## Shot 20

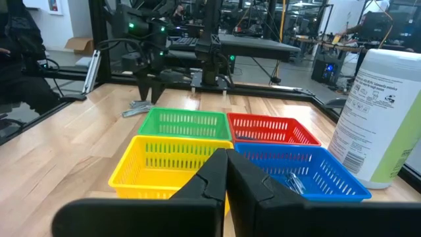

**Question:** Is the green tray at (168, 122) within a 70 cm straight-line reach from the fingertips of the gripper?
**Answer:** Yes

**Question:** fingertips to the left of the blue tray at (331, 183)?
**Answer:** Yes

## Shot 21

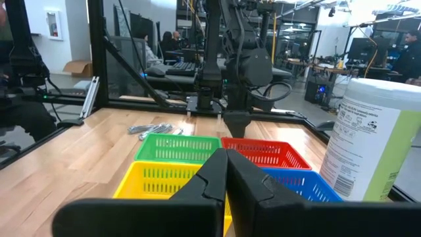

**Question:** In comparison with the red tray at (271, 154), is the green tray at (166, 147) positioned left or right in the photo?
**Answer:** left

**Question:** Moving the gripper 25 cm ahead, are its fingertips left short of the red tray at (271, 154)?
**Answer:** Yes

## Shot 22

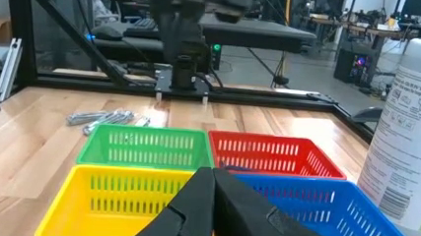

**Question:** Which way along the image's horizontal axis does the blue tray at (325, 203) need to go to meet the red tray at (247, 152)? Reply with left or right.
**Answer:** left

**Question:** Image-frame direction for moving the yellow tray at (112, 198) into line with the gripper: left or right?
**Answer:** right

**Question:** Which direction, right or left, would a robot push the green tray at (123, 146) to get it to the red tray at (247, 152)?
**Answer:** right

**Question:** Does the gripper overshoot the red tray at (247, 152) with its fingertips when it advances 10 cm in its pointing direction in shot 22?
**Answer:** No

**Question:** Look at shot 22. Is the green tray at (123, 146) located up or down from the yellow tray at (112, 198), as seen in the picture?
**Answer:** up

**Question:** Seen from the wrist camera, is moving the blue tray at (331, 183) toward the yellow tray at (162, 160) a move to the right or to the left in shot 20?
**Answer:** left

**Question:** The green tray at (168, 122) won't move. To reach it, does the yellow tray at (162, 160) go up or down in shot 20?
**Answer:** up

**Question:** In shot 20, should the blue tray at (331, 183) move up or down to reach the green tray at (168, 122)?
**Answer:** up

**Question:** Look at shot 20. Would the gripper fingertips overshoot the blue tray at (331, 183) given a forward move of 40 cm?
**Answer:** Yes

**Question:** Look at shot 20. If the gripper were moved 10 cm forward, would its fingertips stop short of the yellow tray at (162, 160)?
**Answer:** Yes

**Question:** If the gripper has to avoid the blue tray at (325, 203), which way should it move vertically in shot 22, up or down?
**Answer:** up

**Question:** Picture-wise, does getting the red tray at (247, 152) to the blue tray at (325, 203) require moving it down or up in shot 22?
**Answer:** down

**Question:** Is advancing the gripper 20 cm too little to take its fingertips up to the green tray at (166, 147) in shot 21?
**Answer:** Yes

